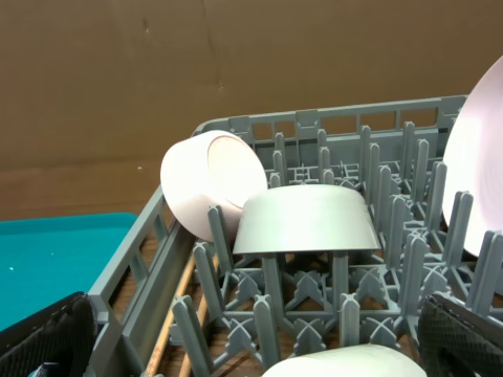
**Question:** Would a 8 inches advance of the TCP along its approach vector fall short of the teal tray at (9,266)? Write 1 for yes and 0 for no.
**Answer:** 1

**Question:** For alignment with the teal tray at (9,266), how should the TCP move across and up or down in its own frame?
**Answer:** 12.0 inches left, then 7.6 inches down.

